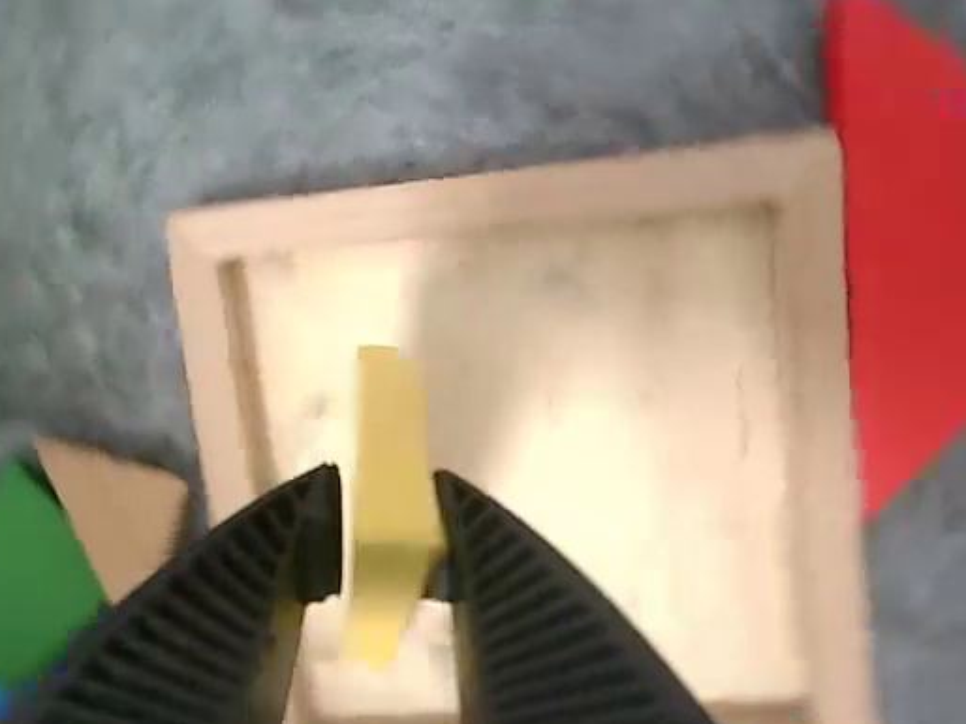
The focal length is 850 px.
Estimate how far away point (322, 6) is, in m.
0.18
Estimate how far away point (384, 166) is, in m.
0.18
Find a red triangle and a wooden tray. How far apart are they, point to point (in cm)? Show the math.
Red triangle: at (914, 113), depth ≈ 15.3 cm
Wooden tray: at (621, 326), depth ≈ 17.1 cm
Gap across the image ≈ 6.0 cm
Depth gap = 17.1 - 15.3 = 1.8 cm
Total distance = √(gap across the image² + depth gap²) = √(6.0² + 1.8²) = 6.3 cm
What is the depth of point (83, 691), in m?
0.08
